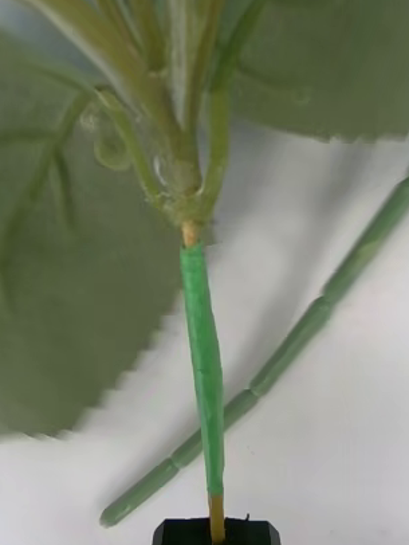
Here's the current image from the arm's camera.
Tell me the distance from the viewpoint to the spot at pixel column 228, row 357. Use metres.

0.136

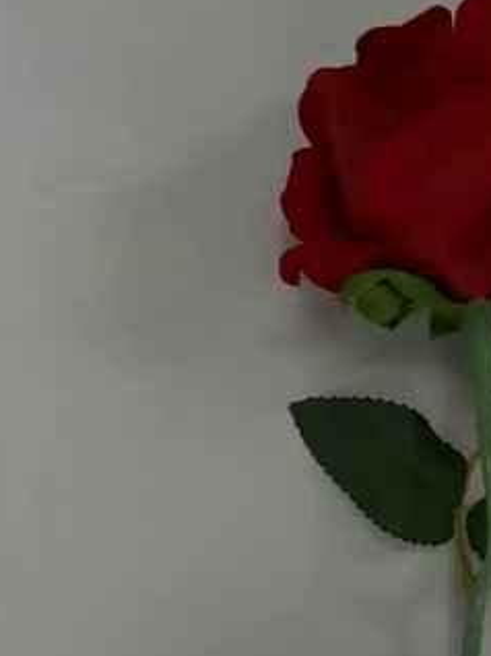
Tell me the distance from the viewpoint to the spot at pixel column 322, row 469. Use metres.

0.223

